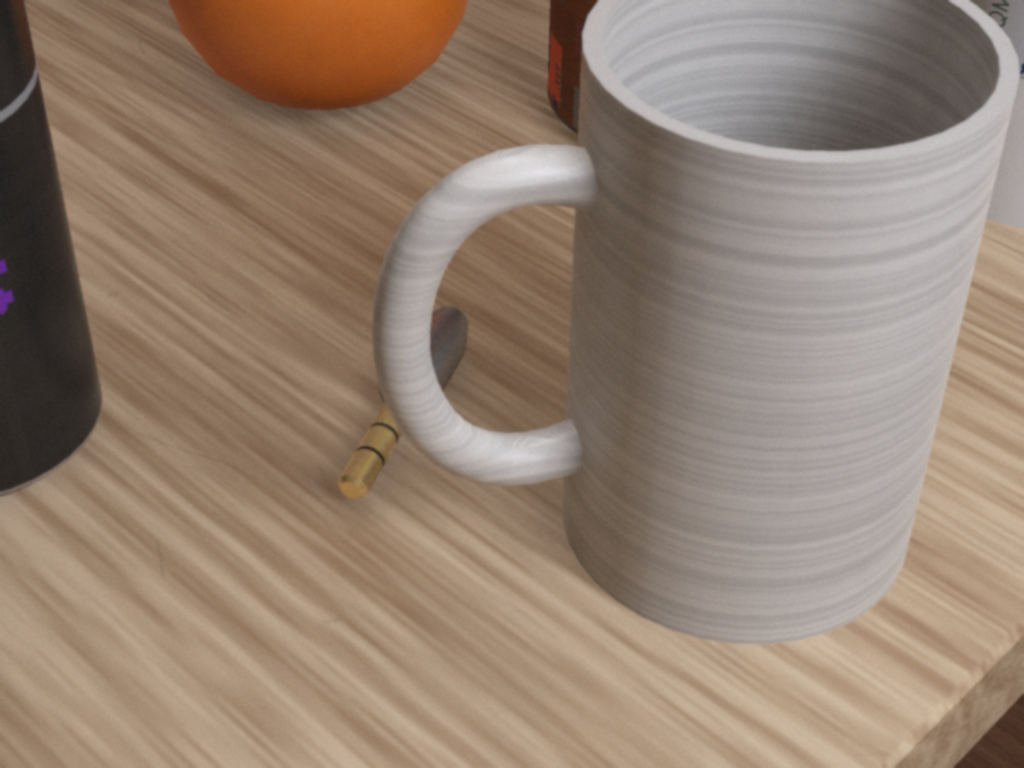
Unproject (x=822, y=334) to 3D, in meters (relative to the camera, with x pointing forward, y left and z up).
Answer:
(0.258, -0.049, 0.008)

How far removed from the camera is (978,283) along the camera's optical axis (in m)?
0.391

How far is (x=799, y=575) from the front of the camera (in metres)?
0.294

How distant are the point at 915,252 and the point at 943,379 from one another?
1.60 inches

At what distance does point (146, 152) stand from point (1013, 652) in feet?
0.822

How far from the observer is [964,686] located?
0.982ft

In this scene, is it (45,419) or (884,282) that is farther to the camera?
(45,419)

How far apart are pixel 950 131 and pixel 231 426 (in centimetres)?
17.0

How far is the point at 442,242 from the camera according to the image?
26.4 cm

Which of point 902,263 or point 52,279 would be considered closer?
point 902,263

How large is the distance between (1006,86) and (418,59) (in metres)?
0.201

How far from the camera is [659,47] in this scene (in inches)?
11.46

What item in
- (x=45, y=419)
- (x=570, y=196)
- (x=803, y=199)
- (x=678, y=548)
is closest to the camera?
(x=803, y=199)

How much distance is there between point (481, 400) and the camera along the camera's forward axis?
14.04 inches

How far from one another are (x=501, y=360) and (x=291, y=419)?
0.049 meters

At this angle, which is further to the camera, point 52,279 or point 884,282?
point 52,279

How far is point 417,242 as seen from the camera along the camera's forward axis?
265mm

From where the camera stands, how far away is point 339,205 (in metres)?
0.413

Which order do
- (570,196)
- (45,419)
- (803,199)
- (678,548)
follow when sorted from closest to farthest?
(803,199), (570,196), (678,548), (45,419)

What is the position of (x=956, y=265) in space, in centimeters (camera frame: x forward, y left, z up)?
(26.3, -7.1, 1.9)

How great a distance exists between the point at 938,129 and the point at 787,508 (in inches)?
2.81

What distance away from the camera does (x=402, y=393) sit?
11.13 inches

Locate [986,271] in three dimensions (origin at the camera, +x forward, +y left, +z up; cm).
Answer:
(39.5, -11.4, 2.7)
